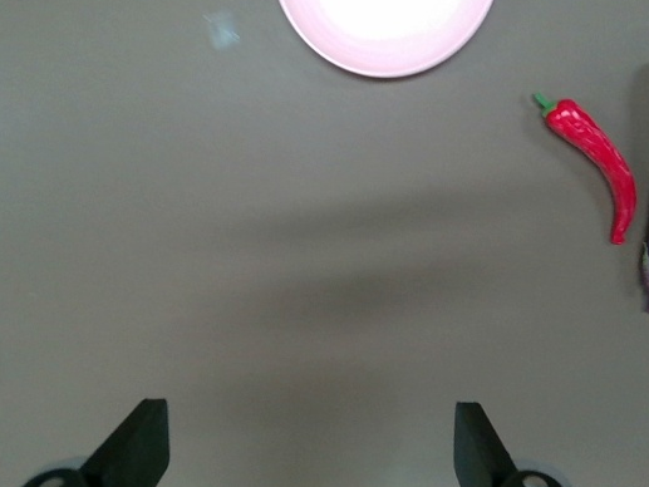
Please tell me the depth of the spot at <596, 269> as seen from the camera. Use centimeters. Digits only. 49.0
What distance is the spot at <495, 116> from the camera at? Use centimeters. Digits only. 45.7
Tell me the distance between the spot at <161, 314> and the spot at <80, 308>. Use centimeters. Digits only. 8.9
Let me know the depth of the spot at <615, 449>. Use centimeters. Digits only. 54.2
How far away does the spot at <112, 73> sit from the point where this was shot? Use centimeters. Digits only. 47.1
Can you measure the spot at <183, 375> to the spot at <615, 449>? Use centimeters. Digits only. 49.5
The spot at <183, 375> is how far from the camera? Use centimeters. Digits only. 55.4
